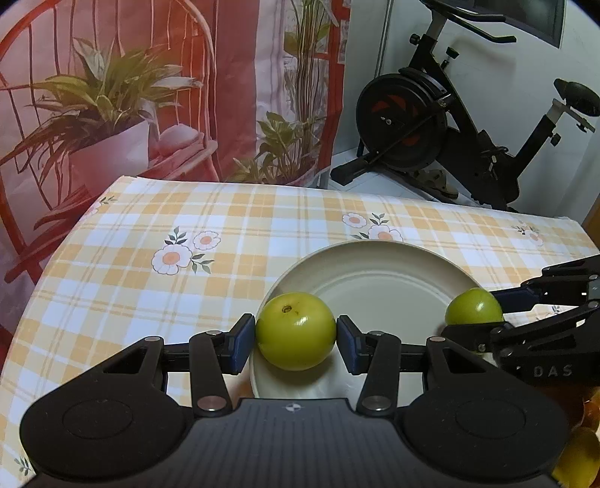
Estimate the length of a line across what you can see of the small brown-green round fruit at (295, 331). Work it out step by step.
True size: about 4.4 cm
Endpoints: (295, 292), (295, 371)
Apparent size = 371 - 292 = 79 px
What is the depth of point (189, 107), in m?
0.42
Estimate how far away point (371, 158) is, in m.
1.33
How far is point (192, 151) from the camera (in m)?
0.48
